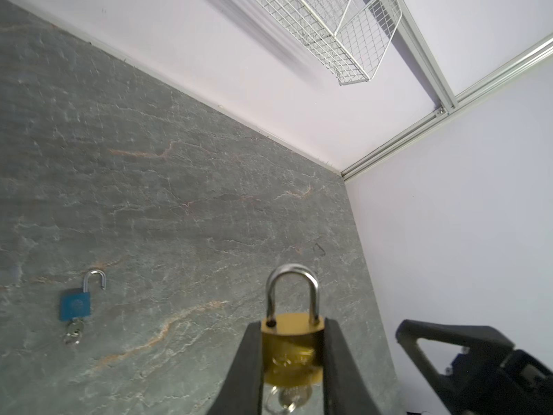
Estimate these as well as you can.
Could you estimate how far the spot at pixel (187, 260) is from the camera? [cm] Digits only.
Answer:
37.9
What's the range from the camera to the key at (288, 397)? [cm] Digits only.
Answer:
6.2
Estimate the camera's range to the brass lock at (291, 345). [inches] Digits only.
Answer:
3.1
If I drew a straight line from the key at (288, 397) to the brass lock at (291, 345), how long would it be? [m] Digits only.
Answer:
0.017
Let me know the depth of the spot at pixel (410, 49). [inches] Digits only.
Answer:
19.3
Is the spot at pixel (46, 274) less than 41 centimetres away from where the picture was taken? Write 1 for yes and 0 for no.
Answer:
1
